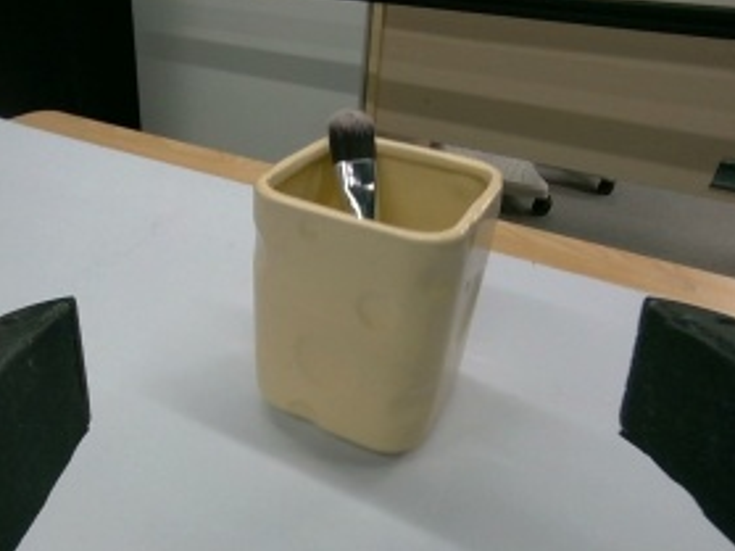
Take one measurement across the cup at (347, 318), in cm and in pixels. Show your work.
True size ≈ 12.8 cm
Endpoints: (322, 428), (390, 141)
Apparent size = √((390 − 322)² + (428 − 141)²) = 295 px
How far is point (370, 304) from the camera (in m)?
0.20
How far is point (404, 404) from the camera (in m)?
0.22
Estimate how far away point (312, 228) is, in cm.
19.6
